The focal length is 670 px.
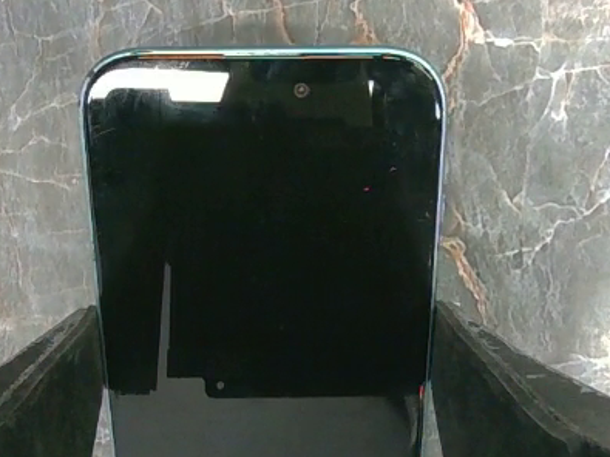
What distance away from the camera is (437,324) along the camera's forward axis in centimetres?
14.0

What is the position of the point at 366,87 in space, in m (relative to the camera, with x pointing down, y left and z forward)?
(-0.026, -0.011, 0.126)

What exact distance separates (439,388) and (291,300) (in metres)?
0.036

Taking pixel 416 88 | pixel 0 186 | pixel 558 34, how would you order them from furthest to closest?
pixel 0 186
pixel 558 34
pixel 416 88

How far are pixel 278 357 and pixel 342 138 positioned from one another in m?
0.048

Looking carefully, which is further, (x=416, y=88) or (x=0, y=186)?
(x=0, y=186)

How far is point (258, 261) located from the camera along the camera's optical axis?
5.32 inches

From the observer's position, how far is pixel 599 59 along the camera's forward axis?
148 millimetres

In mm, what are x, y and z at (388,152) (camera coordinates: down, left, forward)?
(-15, -16, 129)

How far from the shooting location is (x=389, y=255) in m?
0.135

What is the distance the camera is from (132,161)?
0.425 feet

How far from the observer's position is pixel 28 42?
0.190 metres

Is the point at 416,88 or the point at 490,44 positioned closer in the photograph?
the point at 416,88

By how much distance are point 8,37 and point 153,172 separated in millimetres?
94

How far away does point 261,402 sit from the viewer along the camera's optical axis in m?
0.143

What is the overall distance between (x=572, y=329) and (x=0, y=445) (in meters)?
0.123

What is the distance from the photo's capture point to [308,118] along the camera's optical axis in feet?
0.418

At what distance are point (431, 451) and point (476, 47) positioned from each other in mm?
98

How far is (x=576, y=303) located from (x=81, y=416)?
4.31 inches

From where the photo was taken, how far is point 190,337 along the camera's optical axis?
0.139 meters

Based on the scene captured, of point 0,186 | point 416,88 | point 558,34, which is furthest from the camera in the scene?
point 0,186

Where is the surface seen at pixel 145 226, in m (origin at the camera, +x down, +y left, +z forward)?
(0.000, 0.032, 0.133)
